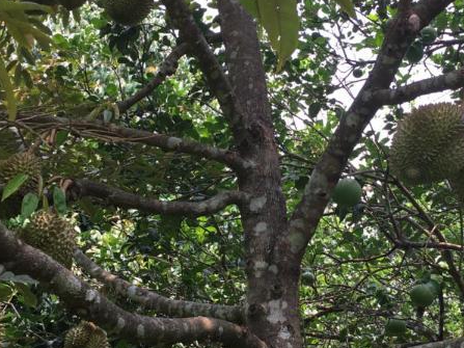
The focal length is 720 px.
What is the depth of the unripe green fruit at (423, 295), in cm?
260.0
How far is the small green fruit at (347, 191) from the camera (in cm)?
256.6
